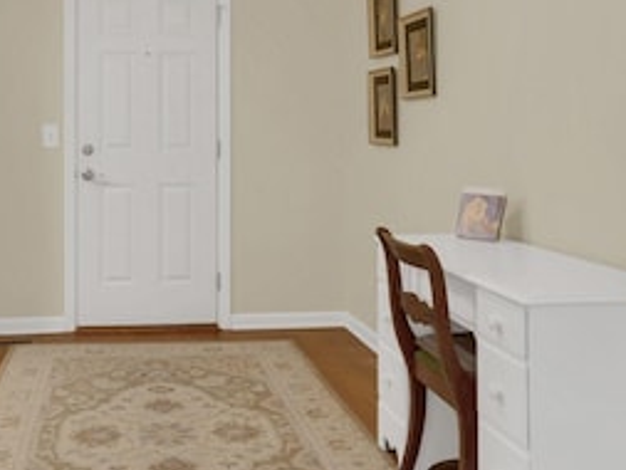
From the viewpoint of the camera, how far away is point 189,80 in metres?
4.26

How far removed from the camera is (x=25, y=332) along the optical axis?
4183 millimetres

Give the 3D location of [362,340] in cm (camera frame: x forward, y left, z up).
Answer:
(436, -24, -56)

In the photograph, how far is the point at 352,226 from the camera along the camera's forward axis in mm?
4471

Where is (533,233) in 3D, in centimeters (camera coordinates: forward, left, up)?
(277, -72, 2)

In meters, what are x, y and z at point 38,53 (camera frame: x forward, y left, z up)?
(3.97, 1.57, 1.03)

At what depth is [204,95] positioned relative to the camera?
169 inches

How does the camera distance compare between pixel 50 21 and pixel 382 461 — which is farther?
pixel 50 21

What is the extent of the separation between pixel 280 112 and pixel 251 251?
33.1 inches

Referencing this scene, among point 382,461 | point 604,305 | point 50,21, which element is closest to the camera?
point 604,305

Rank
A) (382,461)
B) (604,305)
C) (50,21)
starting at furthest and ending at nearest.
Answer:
1. (50,21)
2. (382,461)
3. (604,305)

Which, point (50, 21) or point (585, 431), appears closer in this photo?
point (585, 431)

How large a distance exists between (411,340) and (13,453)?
1479 millimetres

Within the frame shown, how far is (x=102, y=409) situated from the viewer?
3.17 metres

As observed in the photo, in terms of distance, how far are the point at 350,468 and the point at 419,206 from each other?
1.29 meters

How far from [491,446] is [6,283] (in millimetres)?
2960

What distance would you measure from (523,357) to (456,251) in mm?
681

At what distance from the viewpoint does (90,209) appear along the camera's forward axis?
4.21 m

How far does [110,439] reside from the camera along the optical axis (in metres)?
2.89

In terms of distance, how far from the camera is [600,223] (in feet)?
7.96

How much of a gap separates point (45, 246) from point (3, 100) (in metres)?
0.88

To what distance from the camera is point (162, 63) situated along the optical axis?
13.8ft

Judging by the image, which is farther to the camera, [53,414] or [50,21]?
[50,21]
